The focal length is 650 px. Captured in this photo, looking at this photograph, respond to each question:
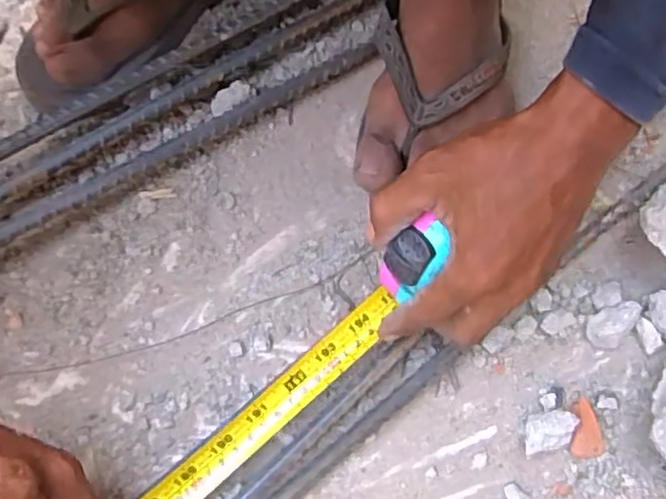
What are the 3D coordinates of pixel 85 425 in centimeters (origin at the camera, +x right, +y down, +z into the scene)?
(-14.6, 10.7, 41.3)

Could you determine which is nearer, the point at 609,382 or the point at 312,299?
the point at 609,382

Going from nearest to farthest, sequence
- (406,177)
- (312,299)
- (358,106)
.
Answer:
1. (406,177)
2. (312,299)
3. (358,106)

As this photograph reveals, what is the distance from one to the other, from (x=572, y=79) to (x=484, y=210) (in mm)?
68

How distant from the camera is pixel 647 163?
446mm

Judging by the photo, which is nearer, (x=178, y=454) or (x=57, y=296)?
(x=178, y=454)

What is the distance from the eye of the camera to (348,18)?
1.700 feet

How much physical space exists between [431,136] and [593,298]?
0.494 feet

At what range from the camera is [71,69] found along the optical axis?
1.587 ft

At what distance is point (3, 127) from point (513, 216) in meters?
0.39

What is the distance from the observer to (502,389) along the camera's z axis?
39.0 centimetres

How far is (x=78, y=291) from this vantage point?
451 millimetres

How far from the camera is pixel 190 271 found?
45.0 cm

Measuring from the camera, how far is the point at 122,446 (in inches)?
15.94

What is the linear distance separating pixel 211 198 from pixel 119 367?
127mm

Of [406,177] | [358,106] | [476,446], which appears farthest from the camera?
[358,106]

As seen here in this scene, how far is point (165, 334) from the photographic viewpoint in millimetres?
434

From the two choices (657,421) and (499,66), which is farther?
(499,66)

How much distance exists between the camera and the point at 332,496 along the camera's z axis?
37.8 cm

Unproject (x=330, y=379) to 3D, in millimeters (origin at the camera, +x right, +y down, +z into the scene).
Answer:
(0, 75, 374)

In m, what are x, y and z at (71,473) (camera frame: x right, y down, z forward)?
(-0.127, 0.112, 0.338)

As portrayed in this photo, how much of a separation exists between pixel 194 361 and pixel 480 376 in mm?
179

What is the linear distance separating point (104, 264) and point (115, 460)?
0.13m
